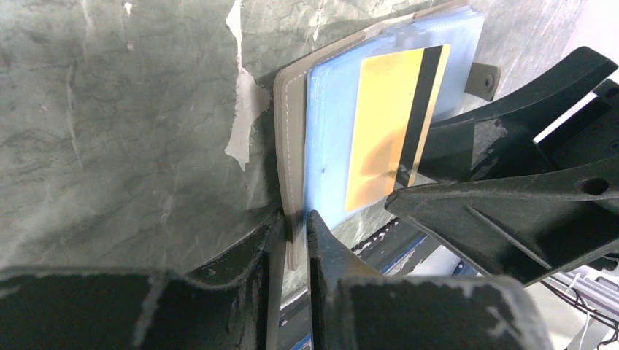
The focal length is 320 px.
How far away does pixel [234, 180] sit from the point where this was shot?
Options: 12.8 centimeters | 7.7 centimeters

12.8 centimeters

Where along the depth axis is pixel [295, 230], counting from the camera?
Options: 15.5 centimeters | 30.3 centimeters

15.5 centimeters

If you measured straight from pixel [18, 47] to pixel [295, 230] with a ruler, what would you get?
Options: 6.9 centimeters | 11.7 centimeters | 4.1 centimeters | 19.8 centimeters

11.7 centimeters

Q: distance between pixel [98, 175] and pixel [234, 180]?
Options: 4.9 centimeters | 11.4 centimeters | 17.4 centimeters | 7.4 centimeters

4.9 centimeters

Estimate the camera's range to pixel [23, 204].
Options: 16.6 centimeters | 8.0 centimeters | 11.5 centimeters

8.0 centimeters

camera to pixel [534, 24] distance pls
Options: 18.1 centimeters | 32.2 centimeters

32.2 centimeters

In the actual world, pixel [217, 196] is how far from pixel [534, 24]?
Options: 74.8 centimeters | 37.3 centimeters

37.3 centimeters

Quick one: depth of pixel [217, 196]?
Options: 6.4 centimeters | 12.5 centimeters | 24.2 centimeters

12.5 centimeters

